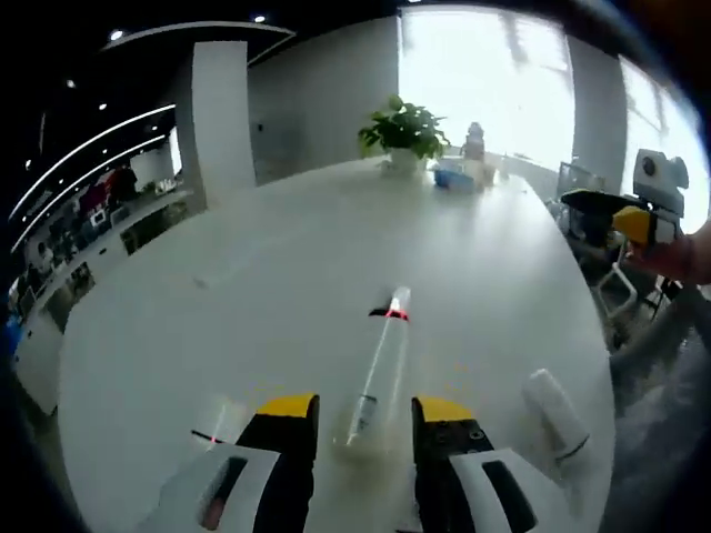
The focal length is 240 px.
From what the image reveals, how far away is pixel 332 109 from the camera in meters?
1.842

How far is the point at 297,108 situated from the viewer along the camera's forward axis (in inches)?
77.16

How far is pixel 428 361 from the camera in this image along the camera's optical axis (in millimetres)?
205

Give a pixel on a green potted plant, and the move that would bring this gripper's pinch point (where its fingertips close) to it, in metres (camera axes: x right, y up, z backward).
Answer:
(402, 131), offset (0.146, 0.662, -0.645)

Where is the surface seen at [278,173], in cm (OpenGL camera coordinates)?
(-111.8, 144.4, -259.5)

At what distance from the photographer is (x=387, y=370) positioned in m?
0.157

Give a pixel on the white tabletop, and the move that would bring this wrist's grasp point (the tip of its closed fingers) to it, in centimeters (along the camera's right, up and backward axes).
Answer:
(200, 333), offset (-20.4, -0.7, -11.3)

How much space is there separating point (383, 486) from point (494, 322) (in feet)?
0.667

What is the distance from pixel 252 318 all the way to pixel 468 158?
0.847m

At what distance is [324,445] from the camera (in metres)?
0.146

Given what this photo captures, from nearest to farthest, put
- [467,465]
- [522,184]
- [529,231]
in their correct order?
1. [467,465]
2. [529,231]
3. [522,184]

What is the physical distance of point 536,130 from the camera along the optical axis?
1.284m

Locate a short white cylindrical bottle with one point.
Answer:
(552,409)

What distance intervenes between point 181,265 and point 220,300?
0.215 metres

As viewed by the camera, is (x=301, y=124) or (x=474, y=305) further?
(x=301, y=124)

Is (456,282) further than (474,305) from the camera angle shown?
Yes

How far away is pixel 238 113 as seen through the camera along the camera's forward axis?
5.469ft

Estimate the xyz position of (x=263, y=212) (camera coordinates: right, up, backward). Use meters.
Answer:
(-0.283, 0.207, -0.585)

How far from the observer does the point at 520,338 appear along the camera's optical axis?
21.4cm

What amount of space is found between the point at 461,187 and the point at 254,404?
81.4 cm
